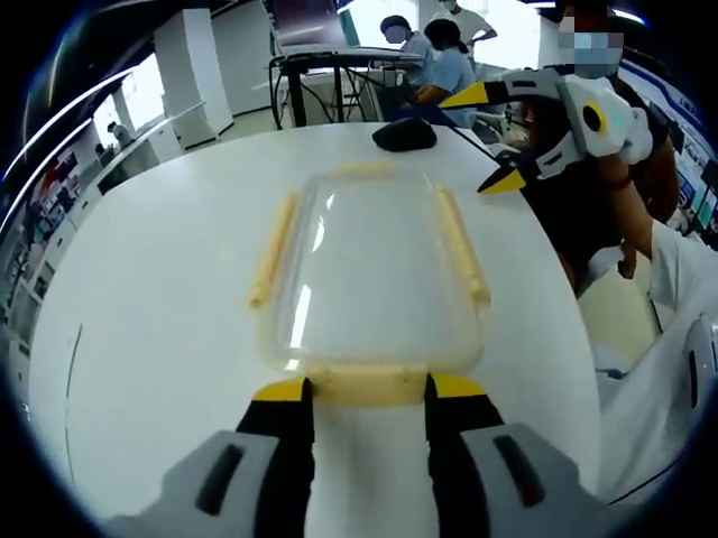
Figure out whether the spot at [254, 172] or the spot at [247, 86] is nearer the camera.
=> the spot at [254, 172]
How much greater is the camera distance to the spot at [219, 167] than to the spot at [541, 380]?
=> 0.200 metres
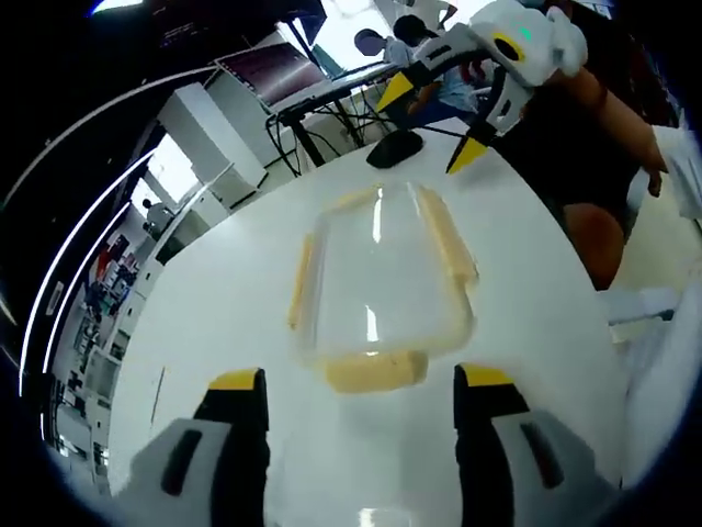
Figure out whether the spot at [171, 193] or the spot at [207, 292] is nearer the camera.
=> the spot at [207, 292]
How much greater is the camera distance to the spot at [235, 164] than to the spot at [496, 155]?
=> 3.097 metres
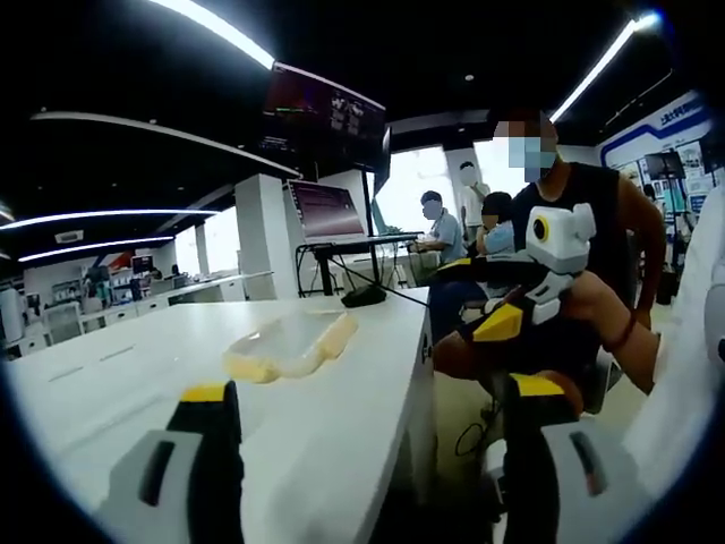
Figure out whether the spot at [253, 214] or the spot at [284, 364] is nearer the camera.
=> the spot at [284, 364]
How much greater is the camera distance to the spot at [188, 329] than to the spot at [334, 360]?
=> 0.201 metres
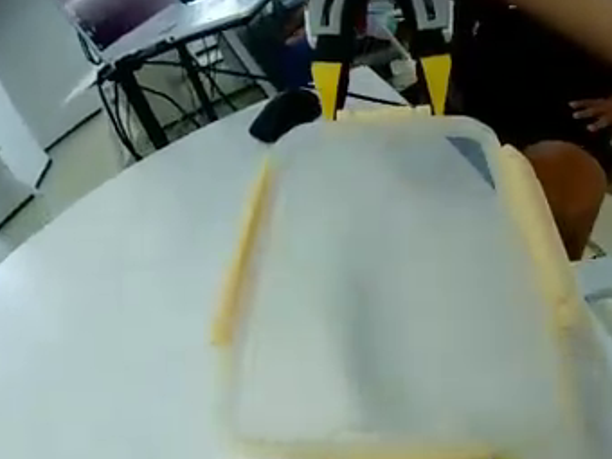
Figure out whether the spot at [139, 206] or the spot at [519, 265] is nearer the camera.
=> the spot at [519, 265]
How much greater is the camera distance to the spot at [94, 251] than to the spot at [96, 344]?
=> 0.110 metres
